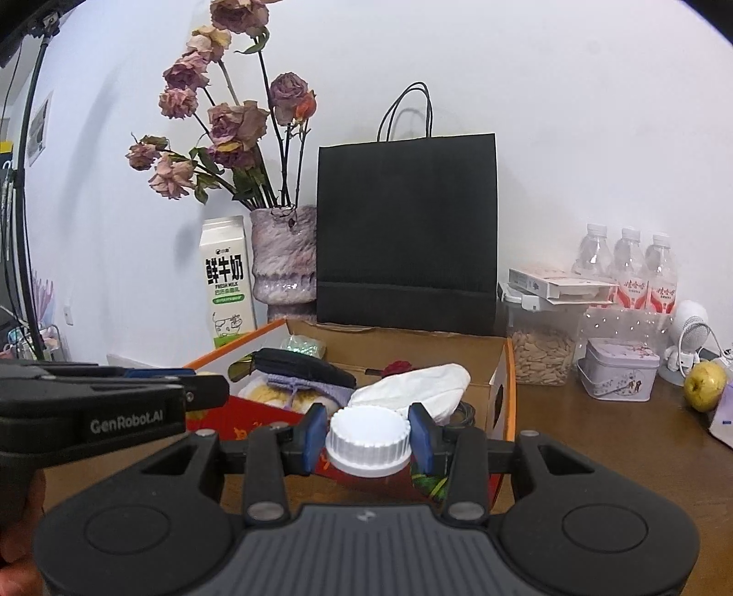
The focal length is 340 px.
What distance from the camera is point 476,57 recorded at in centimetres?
40.2

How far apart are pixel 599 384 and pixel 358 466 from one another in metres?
0.391

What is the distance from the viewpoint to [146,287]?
801 millimetres

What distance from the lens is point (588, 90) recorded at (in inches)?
13.99

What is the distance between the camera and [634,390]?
35.1 centimetres

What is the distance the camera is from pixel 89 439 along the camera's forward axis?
0.071 meters

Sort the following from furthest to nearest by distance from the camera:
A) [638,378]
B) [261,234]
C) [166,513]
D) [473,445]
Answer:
[261,234]
[638,378]
[473,445]
[166,513]

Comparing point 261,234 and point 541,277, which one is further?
point 261,234

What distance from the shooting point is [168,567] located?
0.118 feet

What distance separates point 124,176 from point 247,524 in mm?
1076

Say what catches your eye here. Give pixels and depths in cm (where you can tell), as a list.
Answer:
- white ribbed cap (366,440): 11.8 cm
- apple (703,386)
- seed jar (541,348): 40.9 cm
- tin (619,376): 35.2 cm

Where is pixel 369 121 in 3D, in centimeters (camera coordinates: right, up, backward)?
(0.1, 35.2, -49.7)

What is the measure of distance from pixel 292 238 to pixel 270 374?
0.818ft

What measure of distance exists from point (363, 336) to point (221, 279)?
9.34 inches

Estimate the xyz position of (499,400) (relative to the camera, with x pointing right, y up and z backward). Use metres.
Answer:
(0.136, -0.072, -0.332)

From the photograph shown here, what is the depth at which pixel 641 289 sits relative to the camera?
0.384m

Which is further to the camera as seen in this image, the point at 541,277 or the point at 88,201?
the point at 88,201

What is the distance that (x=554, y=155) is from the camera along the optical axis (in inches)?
16.47
